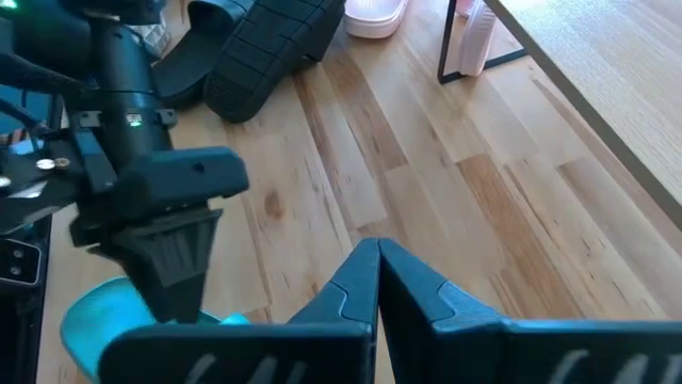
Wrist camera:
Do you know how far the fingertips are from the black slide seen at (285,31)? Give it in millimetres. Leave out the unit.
384

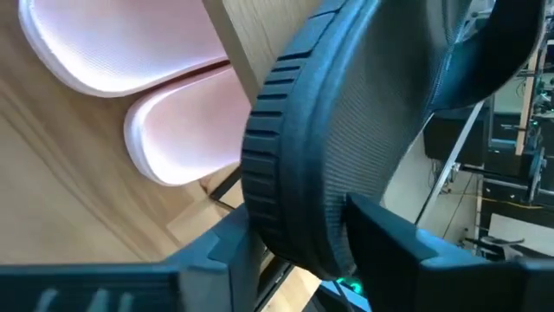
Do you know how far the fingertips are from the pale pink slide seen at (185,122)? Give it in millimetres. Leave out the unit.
174

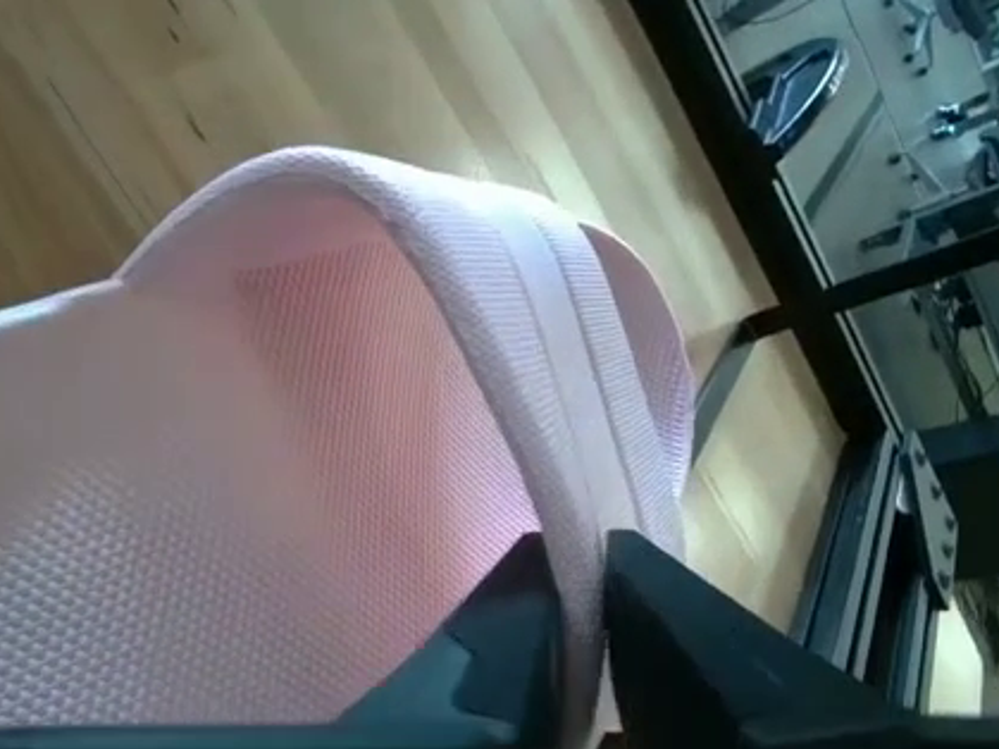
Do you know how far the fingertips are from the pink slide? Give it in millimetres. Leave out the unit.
69

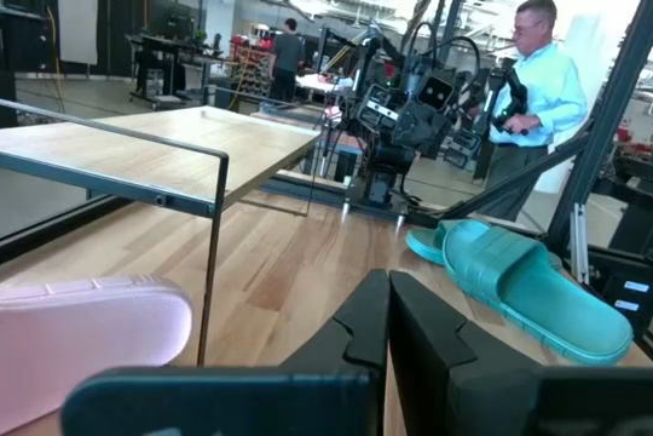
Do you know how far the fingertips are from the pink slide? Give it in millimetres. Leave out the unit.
219

